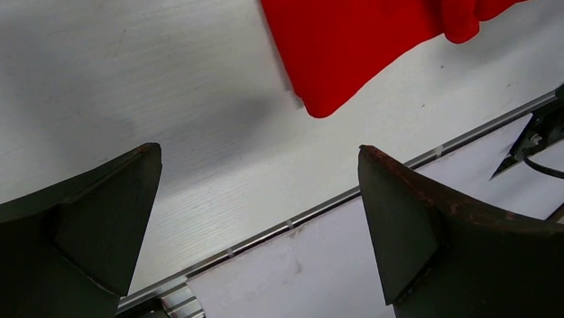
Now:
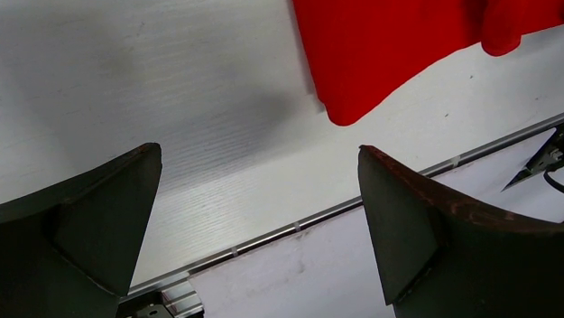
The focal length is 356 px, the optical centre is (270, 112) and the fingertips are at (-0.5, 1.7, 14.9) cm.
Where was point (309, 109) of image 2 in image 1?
[289, 106]
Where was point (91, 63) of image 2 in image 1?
[79, 70]
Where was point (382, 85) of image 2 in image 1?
[355, 79]
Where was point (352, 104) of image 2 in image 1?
[328, 98]
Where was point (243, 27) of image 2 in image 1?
[218, 30]
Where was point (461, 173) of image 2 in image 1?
[445, 162]
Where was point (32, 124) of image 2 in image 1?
[29, 130]
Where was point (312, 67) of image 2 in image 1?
[287, 65]
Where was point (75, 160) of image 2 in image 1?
[72, 164]
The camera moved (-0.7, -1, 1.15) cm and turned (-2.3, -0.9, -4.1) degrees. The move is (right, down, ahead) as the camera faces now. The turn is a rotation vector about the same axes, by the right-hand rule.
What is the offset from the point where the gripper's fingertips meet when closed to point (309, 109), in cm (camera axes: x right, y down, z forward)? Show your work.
Same point in image 1: (289, 106)
Lens distortion: small
Corrected for the turn = (289, 106) rotated by (2.3, 0.9, 4.1) degrees = (296, 93)
Shift in y = 93 - 109 = -16 px
Pixels from centre = 93 - 112 = -19 px
Depth = (focal length * move down - pixels from centre * move ahead) / shift = (356 * (-1) - (-19) * 1.15) / (-16) = (-356 - (-21.85)) / (-16) = -334.15 / (-16) = 20.9 cm
Right of the camera = (x - centre x) * depth / focal length = (309 - 270) * 20.9 / 356 = 2.3 cm
Down from the camera = (y - centre y) * depth / focal length = (109 - 112) * 20.9 / 356 = -0.2 cm
From the fingertips = (right, down, depth) - fingertips = (2.3, -0.2, 20.9) - (-0.5, 1.7, 14.9) = (2.8, -1.9, 6.0) cm
Would the fingertips close on that exact spot? no
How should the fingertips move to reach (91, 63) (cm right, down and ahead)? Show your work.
Same point in image 1: (79, 70)
Lens distortion: small
Corrected for the turn = (79, 70) rotated by (2.3, 0.9, 4.1) degrees = (89, 42)
Shift in y = 42 - 63 = -21 px
Pixels from centre = 42 - 112 = -70 px
Depth = (focal length * move down - pixels from centre * move ahead) / shift = (356 * (-1) - (-70) * 1.15) / (-21) = (-356 - (-80.5)) / (-21) = -275.5 / (-21) = 13.1 cm
Right of the camera = (x - centre x) * depth / focal length = (91 - 270) * 13.1 / 356 = -6.6 cm
Down from the camera = (y - centre y) * depth / focal length = (63 - 112) * 13.1 / 356 = -1.8 cm
From the fingertips = (right, down, depth) - fingertips = (-6.6, -1.8, 13.1) - (-0.5, 1.7, 14.9) = (-6.1, -3.5, -1.8) cm
Would the fingertips close on that exact spot? no
